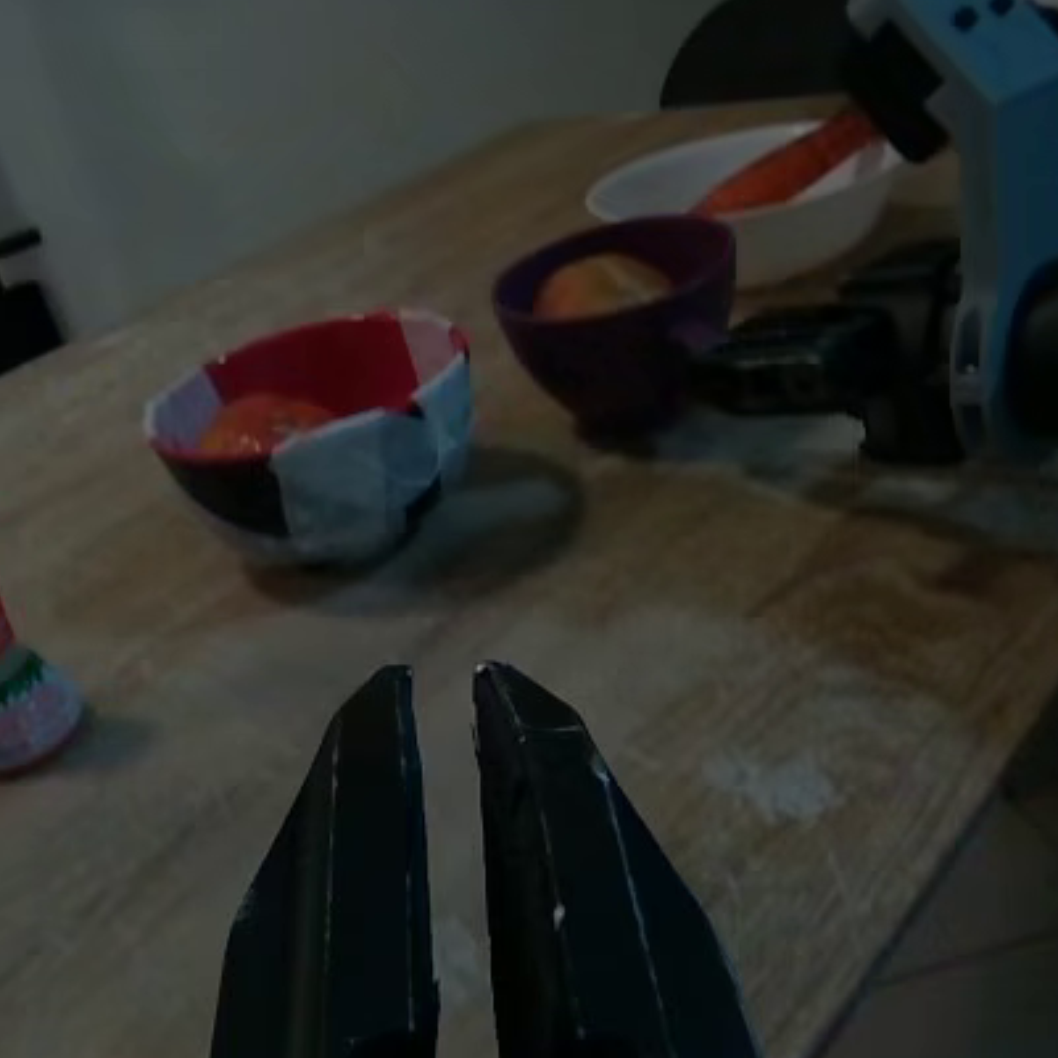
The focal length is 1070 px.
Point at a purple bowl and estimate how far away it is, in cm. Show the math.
Pixel: (613, 370)
Edge pixels: (517, 357), (732, 303)
Span in pixels = sqrt((732 - 517)**2 + (357 - 303)**2) = 222 px
Actual span ~ 8.5 cm
Depth = focal length * actual span / span in pixels = 1070 * 8.5 / 222 = 41.0 cm
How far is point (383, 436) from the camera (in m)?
0.360
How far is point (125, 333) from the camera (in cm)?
78.6
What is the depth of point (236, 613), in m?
0.408
